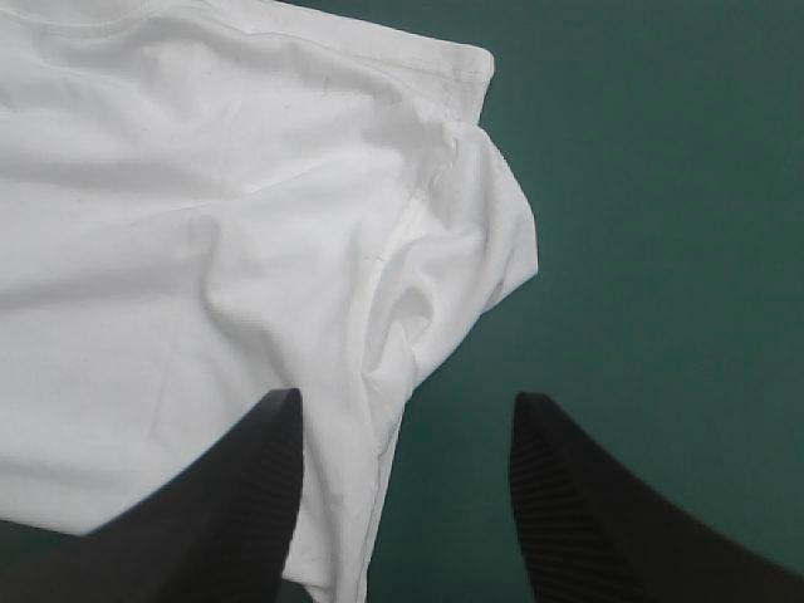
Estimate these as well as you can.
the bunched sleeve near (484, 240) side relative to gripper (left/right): right
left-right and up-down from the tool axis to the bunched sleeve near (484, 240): 4.6 cm to the right; 3.6 cm down
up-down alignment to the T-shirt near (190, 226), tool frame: 3.0 cm down
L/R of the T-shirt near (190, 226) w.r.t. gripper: left
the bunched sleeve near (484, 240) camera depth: 35.9 cm
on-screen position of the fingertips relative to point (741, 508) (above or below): above
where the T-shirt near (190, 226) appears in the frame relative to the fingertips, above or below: above
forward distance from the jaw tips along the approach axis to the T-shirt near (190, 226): 24.4 cm
